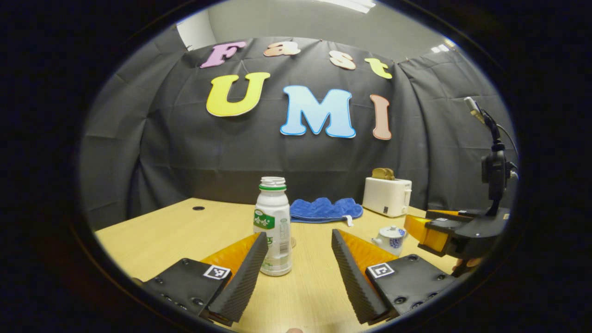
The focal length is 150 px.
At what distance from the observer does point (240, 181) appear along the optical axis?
2.232 ft

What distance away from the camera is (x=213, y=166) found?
670mm

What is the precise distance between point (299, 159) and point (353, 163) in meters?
0.274

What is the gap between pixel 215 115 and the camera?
667 mm

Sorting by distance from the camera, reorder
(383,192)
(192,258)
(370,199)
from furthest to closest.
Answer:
(370,199) → (383,192) → (192,258)

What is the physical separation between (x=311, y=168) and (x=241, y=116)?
46.7 cm

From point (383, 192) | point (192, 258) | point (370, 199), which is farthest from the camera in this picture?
point (370, 199)

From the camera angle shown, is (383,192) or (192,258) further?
(383,192)

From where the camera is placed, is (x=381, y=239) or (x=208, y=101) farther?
(x=208, y=101)

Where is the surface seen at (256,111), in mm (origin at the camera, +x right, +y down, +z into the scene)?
(-208, -335, 684)

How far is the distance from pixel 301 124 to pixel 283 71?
41.5 cm

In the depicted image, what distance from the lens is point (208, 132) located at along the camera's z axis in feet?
2.181

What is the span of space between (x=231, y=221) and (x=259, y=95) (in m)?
0.691

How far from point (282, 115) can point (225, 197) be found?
0.554 m

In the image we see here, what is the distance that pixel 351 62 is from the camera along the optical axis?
717 millimetres

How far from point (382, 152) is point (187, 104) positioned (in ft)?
3.989

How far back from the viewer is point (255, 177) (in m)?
0.684

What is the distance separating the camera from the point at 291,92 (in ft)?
2.271

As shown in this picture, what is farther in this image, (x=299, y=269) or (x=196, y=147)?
(x=196, y=147)

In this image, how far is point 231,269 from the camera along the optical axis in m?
0.069

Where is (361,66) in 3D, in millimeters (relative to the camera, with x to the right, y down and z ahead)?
(448, -816, 720)

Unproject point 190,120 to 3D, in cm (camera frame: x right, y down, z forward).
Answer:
(-62.6, -32.4, 65.1)

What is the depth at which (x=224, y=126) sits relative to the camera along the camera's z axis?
67.2 centimetres
